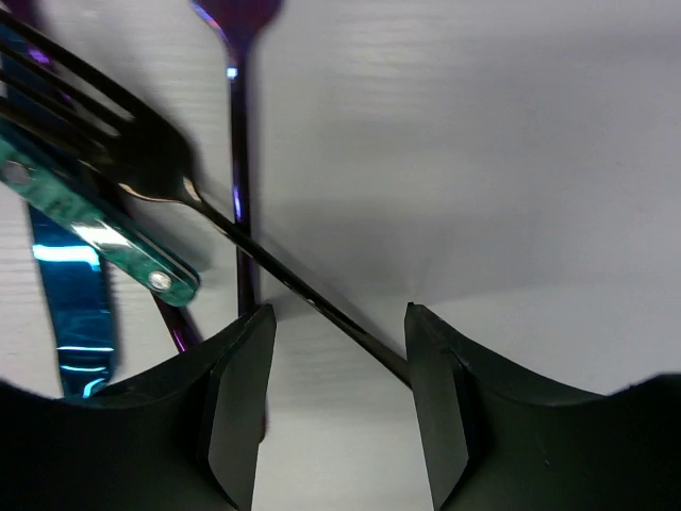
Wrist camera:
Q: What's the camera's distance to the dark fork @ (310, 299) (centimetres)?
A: 14.4 centimetres
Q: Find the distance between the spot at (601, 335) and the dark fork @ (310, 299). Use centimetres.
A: 12.1 centimetres
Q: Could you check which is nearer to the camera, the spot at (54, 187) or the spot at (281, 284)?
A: the spot at (54, 187)
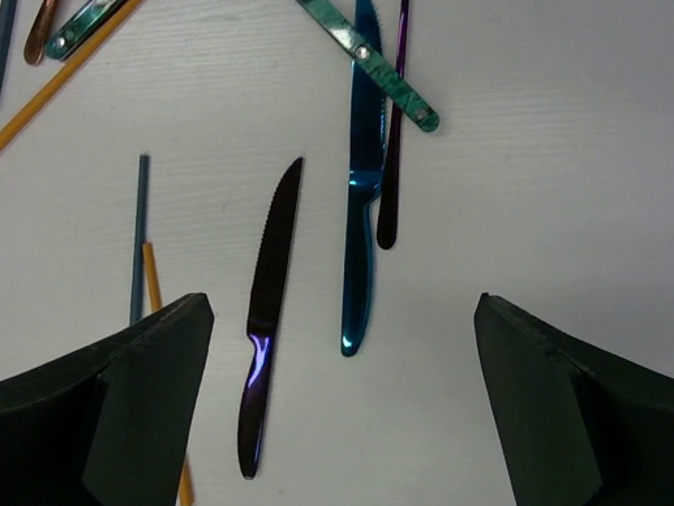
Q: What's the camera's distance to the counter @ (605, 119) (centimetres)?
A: 27.4 centimetres
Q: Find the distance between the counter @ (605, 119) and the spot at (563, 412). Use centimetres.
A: 23.8 centimetres
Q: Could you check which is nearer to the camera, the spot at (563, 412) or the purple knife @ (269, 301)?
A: the spot at (563, 412)
